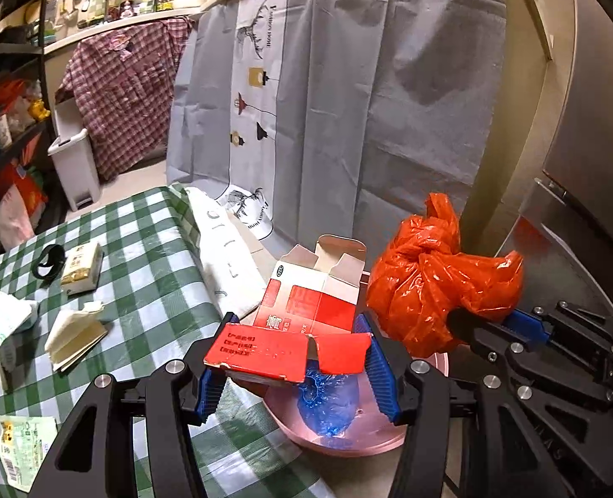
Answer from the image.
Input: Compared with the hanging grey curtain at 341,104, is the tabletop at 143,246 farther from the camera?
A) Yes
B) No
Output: B
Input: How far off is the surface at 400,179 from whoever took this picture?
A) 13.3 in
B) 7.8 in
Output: A
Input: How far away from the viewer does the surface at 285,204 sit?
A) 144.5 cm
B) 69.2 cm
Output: B
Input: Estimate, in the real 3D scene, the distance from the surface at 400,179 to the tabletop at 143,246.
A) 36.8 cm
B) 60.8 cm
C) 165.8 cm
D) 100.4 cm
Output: A
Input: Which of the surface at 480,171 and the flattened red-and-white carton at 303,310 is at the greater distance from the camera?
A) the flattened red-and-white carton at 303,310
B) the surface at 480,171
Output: B
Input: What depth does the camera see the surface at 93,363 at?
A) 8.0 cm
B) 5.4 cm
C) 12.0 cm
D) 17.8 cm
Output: D
